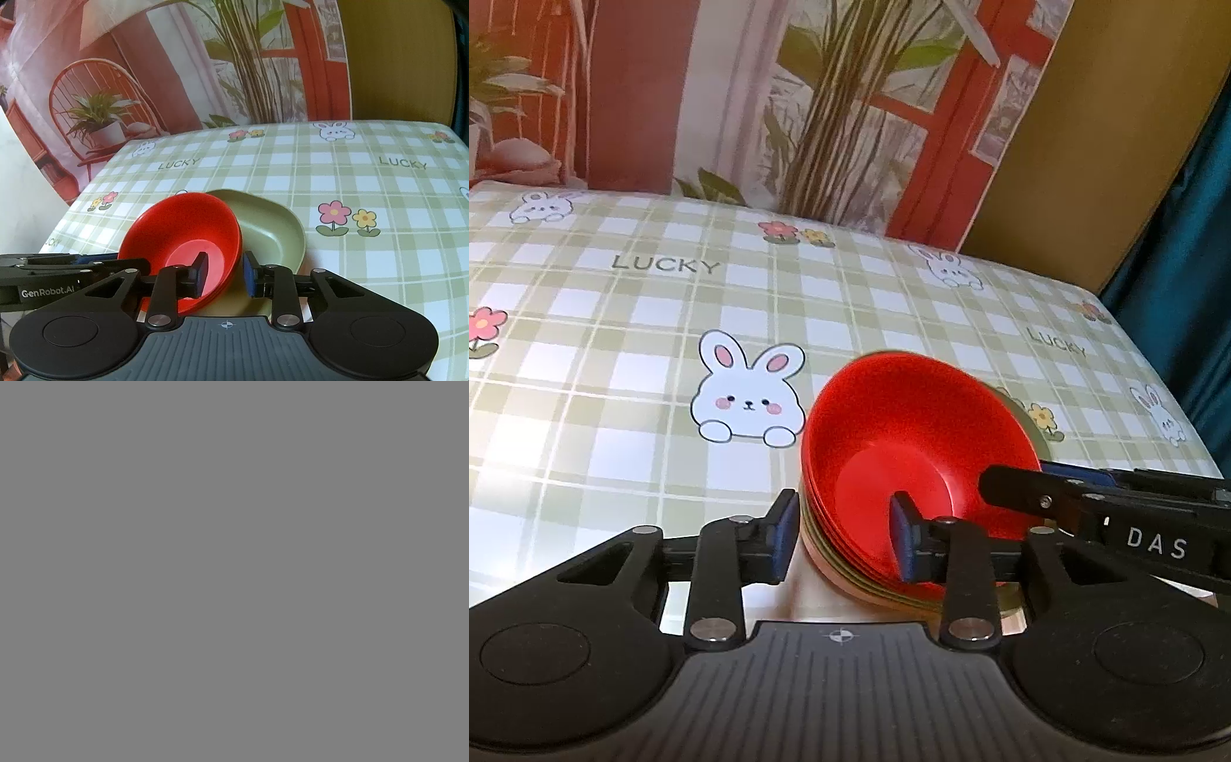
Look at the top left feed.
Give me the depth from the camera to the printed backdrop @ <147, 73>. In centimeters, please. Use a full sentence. The camera sees the printed backdrop @ <147, 73> at a depth of 46 centimeters.
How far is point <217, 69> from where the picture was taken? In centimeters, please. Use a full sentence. Point <217, 69> is at a depth of 43 centimeters.
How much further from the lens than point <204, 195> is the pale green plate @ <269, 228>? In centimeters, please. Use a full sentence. With point <204, 195> set to zero depth, the pale green plate @ <269, 228> sits at 3 centimeters.
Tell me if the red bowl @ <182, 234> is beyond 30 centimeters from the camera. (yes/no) No.
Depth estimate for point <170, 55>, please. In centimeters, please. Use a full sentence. Point <170, 55> lies at roughly 42 centimeters from the camera.
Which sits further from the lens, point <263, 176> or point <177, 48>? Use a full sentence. For point <177, 48> versus point <263, 176>, the deeper object is point <177, 48>.
